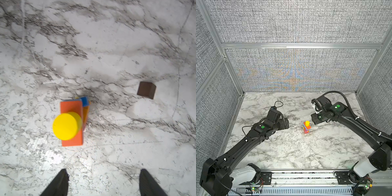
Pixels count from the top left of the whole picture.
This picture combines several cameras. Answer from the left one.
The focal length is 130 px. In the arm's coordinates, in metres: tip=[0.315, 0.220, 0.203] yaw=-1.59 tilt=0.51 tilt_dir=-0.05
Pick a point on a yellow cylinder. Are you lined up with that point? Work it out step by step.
Yellow cylinder: pixel (66, 126)
Where the gripper would land: (101, 132)
Gap right in the image: about -0.042 m
Gap up in the image: about 0.029 m
Image right, in the arm's axes = (cos(yaw), sin(yaw)) = (cos(-1.59), sin(-1.59)) = (-0.019, -1.000)
Image up, in the arm's axes = (-sin(yaw), cos(yaw)) = (1.000, -0.019)
Move = gap right * image right + gap up * image up = -0.042 * (-0.019, -1.000) + 0.029 * (1.000, -0.019) = (0.030, 0.041) m
Target = tip + move = (0.315, 0.220) + (0.030, 0.041) = (0.345, 0.261) m
Distance to move = sqrt(0.030^2 + 0.041^2) = 0.051 m
Lined up (within 0.02 m)? 0.051 >= 0.02, so no
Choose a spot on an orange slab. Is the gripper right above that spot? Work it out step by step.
Orange slab: pixel (70, 108)
Where the gripper would land: (101, 132)
Gap right in the image: about -0.046 m
Gap up in the image: about 0.049 m
Image right, in the arm's axes = (cos(yaw), sin(yaw)) = (cos(-1.59), sin(-1.59)) = (-0.019, -1.000)
Image up, in the arm's axes = (-sin(yaw), cos(yaw)) = (1.000, -0.019)
Move = gap right * image right + gap up * image up = -0.046 * (-0.019, -1.000) + 0.049 * (1.000, -0.019) = (0.050, 0.045) m
Target = tip + move = (0.315, 0.220) + (0.050, 0.045) = (0.365, 0.265) m
Distance to move = sqrt(0.050^2 + 0.045^2) = 0.067 m
Lined up (within 0.02 m)? 0.067 >= 0.02, so no
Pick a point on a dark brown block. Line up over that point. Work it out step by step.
Dark brown block: pixel (146, 90)
Where the gripper would land: (101, 132)
Gap right in the image: about 0.094 m
Gap up in the image: about 0.087 m
Image right, in the arm's axes = (cos(yaw), sin(yaw)) = (cos(-1.59), sin(-1.59)) = (-0.019, -1.000)
Image up, in the arm's axes = (-sin(yaw), cos(yaw)) = (1.000, -0.019)
Move = gap right * image right + gap up * image up = 0.094 * (-0.019, -1.000) + 0.087 * (1.000, -0.019) = (0.085, -0.096) m
Target = tip + move = (0.315, 0.220) + (0.085, -0.096) = (0.400, 0.124) m
Distance to move = sqrt(0.085^2 + (-0.096)^2) = 0.128 m
Lined up already (within 0.02 m)? 0.128 >= 0.02, so no
